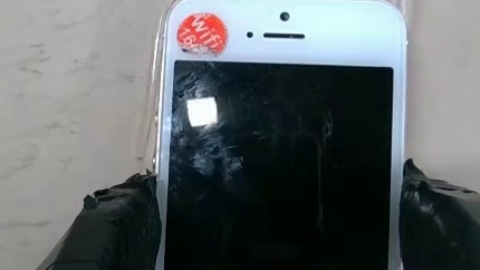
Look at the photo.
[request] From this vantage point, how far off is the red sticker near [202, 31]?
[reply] Along the camera's viewing axis, the red sticker near [202, 31] is 10 centimetres out.
